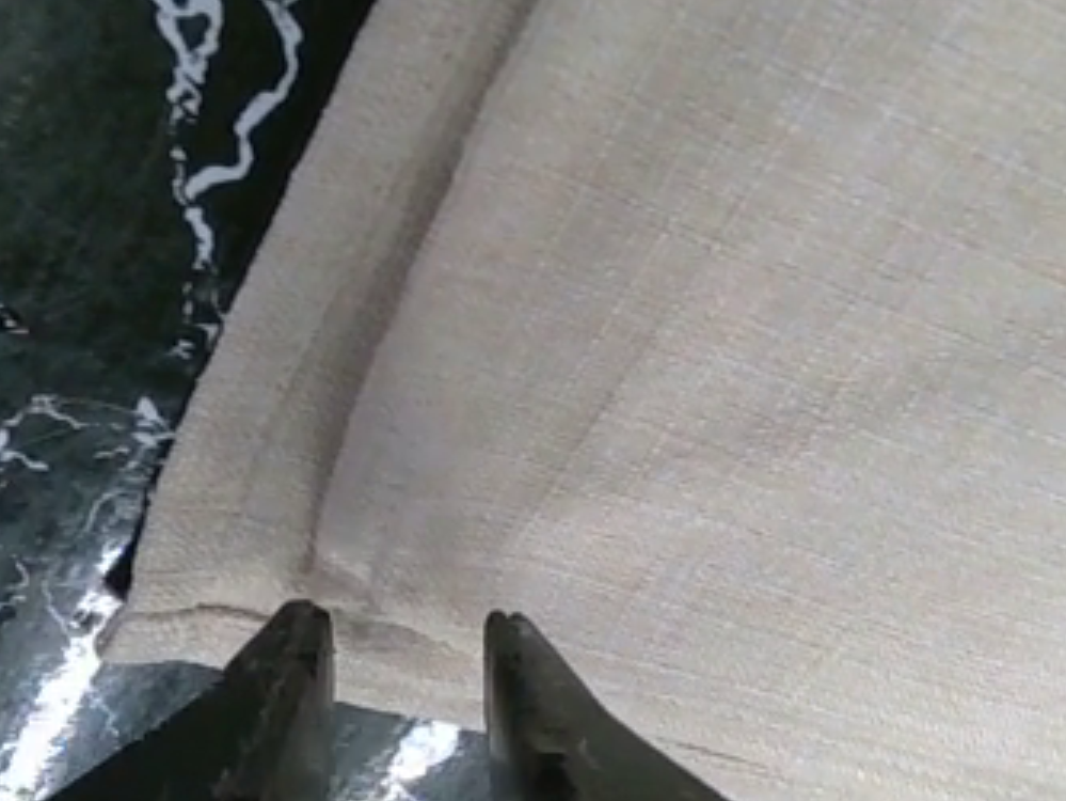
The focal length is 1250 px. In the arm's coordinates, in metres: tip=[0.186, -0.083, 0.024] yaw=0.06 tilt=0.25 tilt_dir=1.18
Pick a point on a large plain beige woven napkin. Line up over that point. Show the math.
Large plain beige woven napkin: pixel (856, 261)
Where the gripper would land: (401, 548)
Gap right in the picture ≈ 0.052 m
Gap up in the picture ≈ 0.040 m
Picture right, in the arm's axes = (cos(yaw), sin(yaw)) = (cos(0.06), sin(0.06)) = (0.998, 0.060)
Picture up, in the arm's axes = (-sin(yaw), cos(yaw)) = (-0.060, 0.998)
Move = gap right · picture right + gap up · picture up = 0.052 · (0.998, 0.060) + 0.040 · (-0.060, 0.998) = (0.049, 0.043) m
New position = tip + move = (0.186, -0.083) + (0.049, 0.043) = (0.235, -0.040) m
Distance to move = √(0.049² + 0.043²) = 0.065 m
Lined up already (within 0.02 m)? 0.065 ≥ 0.02, so no
